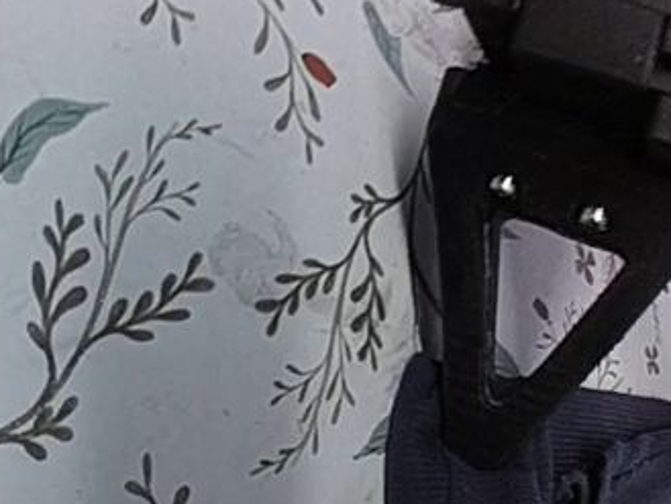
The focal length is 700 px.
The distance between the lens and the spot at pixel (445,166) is fifteen centimetres.
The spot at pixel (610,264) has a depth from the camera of twenty-five centimetres.
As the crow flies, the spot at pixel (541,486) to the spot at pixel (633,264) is six centimetres.
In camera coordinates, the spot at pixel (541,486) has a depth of sixteen centimetres.
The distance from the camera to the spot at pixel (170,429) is thirteen centimetres.
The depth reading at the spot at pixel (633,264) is fourteen centimetres.
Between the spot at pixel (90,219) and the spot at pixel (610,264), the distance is nineteen centimetres.
